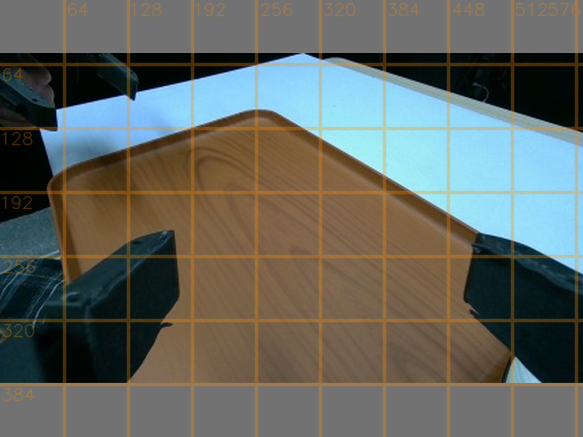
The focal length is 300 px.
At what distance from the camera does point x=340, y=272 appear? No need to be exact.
~22 centimetres.
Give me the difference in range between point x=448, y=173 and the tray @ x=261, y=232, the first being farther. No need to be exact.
~6 centimetres.
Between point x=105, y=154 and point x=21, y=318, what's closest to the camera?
Point x=21, y=318.
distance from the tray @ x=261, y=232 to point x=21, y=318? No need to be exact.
~22 centimetres.
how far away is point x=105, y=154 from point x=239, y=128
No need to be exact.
~17 centimetres.
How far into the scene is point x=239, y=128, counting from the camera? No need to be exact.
~39 centimetres.
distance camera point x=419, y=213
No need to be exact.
~26 centimetres.
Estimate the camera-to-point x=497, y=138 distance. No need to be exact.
~36 centimetres.
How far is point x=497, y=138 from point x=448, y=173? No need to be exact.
~11 centimetres.
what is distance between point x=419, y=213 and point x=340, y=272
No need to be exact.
~10 centimetres.
